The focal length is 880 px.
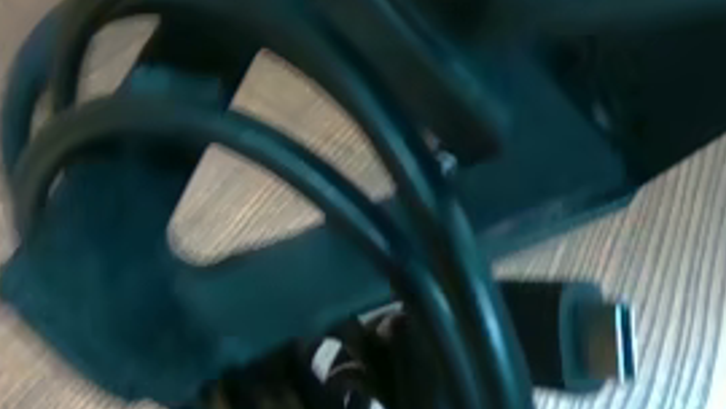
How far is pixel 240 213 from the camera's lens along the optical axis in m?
0.448

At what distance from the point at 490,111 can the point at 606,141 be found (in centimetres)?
1.9

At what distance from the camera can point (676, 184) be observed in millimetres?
558

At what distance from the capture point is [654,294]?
1.588 feet

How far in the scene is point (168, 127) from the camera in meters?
0.083

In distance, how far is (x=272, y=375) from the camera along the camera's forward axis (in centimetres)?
8.5

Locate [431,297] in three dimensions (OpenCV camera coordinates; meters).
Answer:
(0.006, 0.008, 0.076)

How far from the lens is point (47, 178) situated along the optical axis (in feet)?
0.270

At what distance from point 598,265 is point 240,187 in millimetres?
203

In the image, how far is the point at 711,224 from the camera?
539 mm

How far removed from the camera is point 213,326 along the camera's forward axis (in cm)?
8.3

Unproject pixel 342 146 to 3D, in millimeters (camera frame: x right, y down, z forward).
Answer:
(-10, -32, 500)

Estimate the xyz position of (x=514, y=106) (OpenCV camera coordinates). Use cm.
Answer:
(2.0, -1.3, 11.5)

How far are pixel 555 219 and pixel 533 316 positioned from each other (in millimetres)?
13

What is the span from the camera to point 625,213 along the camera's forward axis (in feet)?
1.720
